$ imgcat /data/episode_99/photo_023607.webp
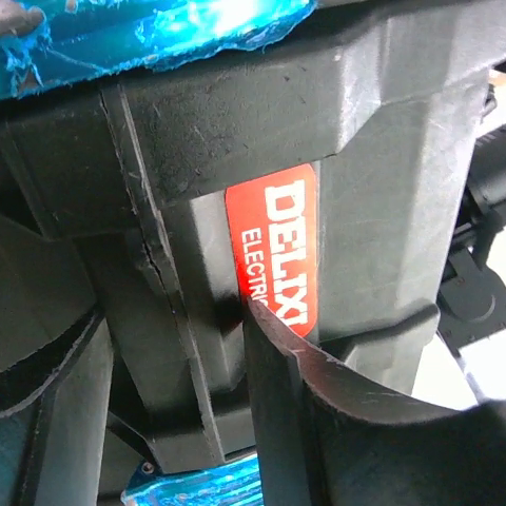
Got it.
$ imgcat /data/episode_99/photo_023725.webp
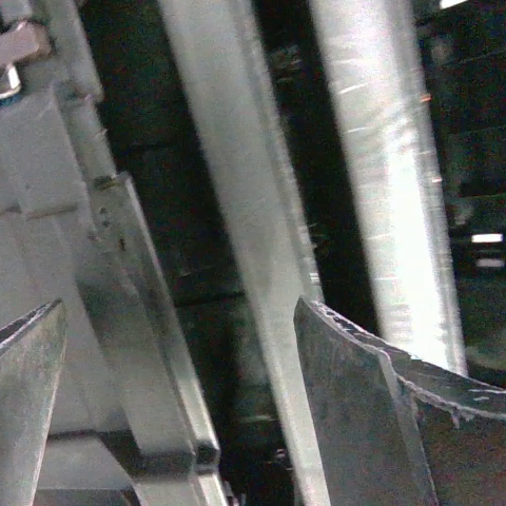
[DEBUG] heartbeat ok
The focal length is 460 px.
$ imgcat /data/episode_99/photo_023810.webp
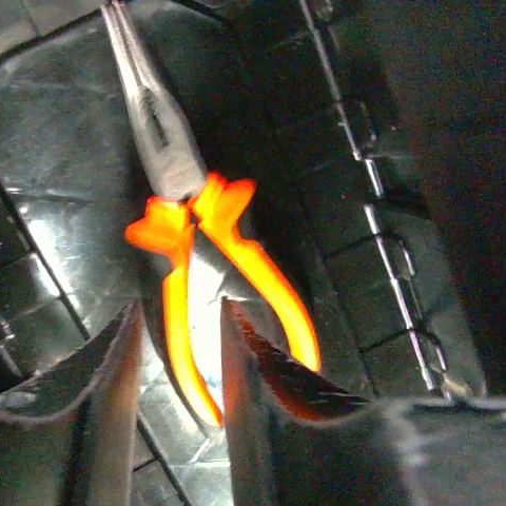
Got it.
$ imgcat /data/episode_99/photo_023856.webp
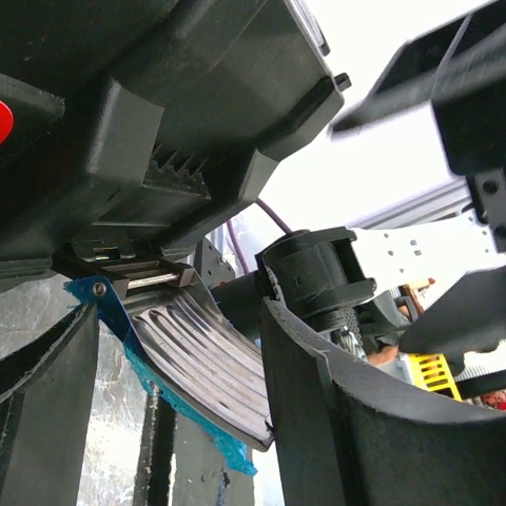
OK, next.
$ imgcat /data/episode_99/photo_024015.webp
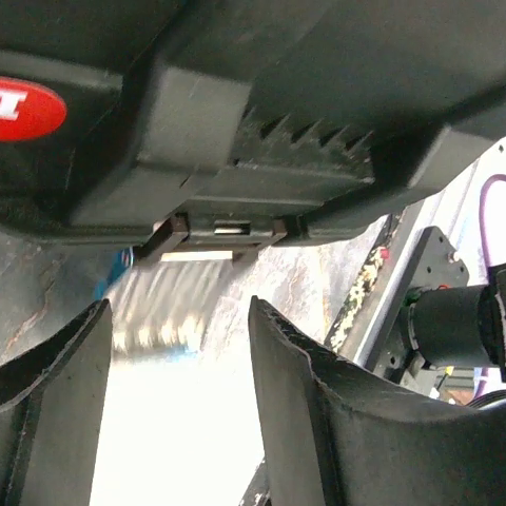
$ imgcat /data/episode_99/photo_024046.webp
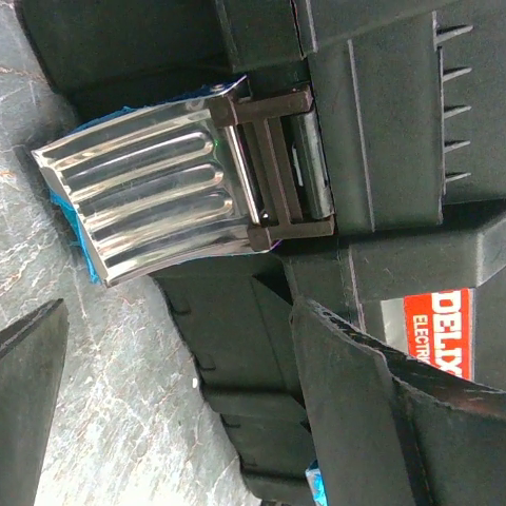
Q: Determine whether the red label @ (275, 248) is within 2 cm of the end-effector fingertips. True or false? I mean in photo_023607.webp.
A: False.
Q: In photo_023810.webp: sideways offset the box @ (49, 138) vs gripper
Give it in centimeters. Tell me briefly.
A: Maybe 4.9 cm to the left.
